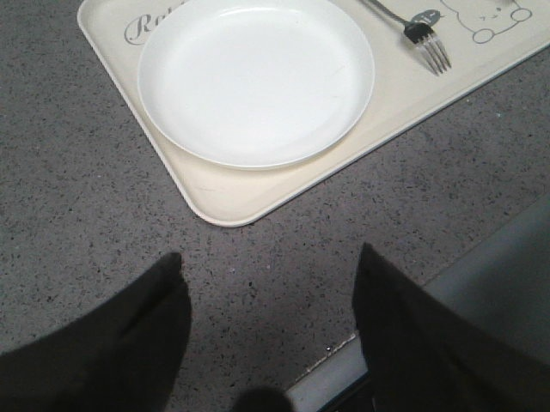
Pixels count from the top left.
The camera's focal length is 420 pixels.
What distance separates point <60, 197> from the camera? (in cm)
30.6 cm.
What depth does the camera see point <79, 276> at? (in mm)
279 mm.
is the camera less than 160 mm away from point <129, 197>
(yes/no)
No.
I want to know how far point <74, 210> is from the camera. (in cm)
30.1 cm.
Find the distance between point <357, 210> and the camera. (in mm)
297 mm.
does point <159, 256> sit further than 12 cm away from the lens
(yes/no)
Yes.
